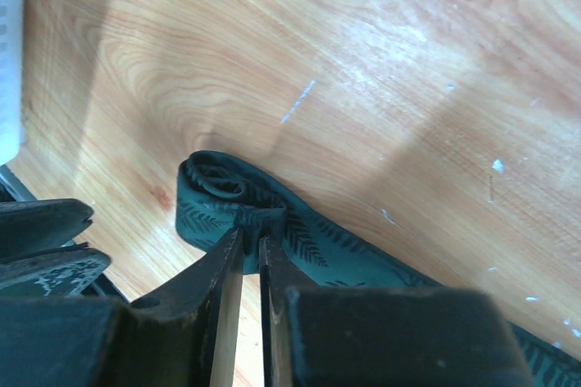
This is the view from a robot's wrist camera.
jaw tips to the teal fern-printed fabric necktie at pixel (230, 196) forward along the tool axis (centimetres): 1
